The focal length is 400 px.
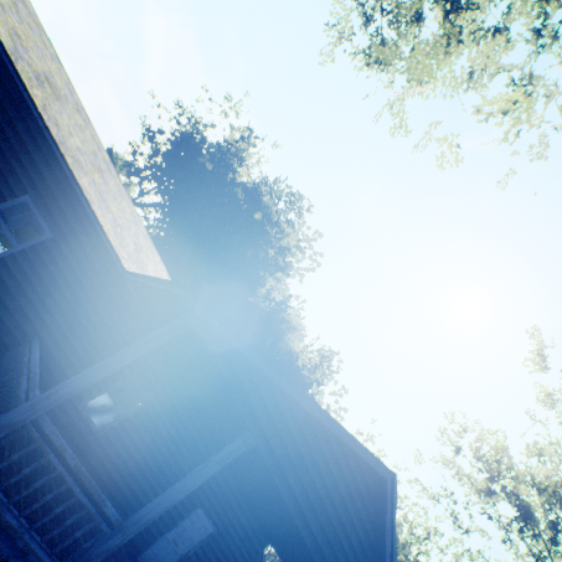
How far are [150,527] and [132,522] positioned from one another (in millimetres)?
6399

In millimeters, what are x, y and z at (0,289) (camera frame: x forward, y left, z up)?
(9029, 6408, -246)

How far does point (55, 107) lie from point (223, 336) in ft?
25.0

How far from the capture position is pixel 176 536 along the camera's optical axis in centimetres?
1152

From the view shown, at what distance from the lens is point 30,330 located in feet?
30.7

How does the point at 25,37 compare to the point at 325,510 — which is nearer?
the point at 325,510

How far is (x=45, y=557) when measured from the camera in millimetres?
5257

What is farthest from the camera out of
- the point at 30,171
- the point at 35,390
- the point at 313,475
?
the point at 30,171

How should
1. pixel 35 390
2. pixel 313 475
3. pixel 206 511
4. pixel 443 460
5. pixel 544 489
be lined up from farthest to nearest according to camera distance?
pixel 443 460 > pixel 544 489 > pixel 206 511 > pixel 313 475 > pixel 35 390

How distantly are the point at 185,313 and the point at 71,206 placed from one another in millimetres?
5373

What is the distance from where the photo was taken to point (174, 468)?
11.4m

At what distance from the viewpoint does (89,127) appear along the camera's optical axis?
1361 centimetres

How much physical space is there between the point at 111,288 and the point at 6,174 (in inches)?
130

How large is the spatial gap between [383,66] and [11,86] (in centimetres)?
1237

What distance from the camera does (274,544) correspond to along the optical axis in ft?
39.9

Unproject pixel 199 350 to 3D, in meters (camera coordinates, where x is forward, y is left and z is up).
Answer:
(7.07, 1.49, -1.29)

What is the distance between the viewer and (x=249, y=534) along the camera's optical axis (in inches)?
507

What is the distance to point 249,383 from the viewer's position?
6849 mm

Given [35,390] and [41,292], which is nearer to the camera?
[35,390]

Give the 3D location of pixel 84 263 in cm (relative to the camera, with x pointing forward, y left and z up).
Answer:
(992, 489, 38)

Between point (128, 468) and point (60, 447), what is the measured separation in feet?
20.2

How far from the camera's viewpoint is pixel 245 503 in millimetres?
12710

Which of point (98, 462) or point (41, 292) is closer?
point (41, 292)
